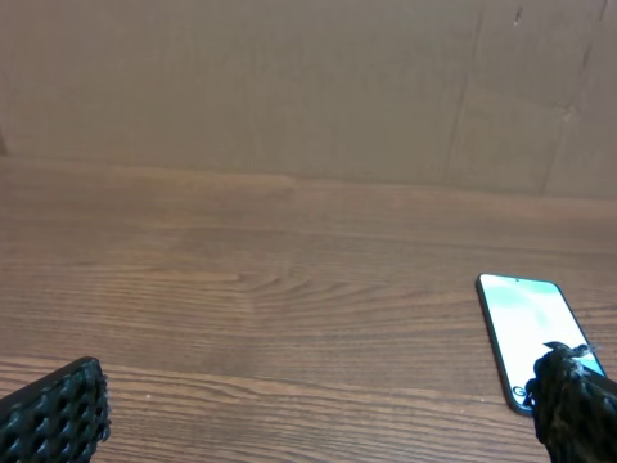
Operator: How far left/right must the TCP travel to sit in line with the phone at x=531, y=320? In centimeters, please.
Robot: 19cm to the right
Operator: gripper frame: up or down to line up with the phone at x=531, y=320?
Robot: down
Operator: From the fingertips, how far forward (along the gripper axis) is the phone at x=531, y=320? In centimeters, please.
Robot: 22cm
